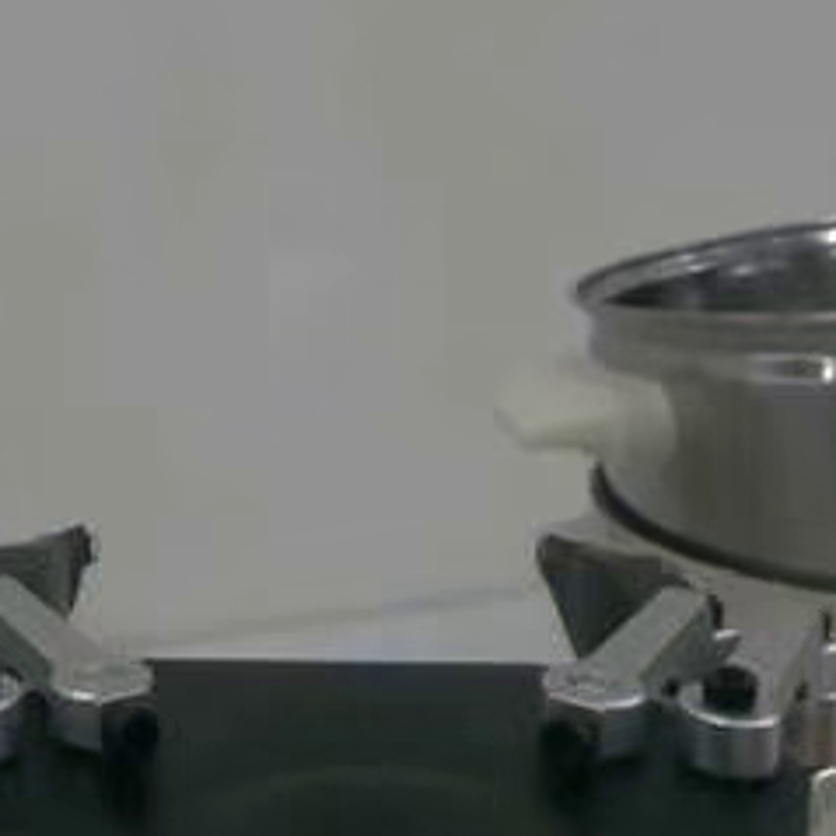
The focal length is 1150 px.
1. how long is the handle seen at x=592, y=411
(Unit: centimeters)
Roughly 5.8 centimeters.
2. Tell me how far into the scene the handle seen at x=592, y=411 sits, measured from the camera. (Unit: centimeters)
About 35.4 centimeters from the camera.
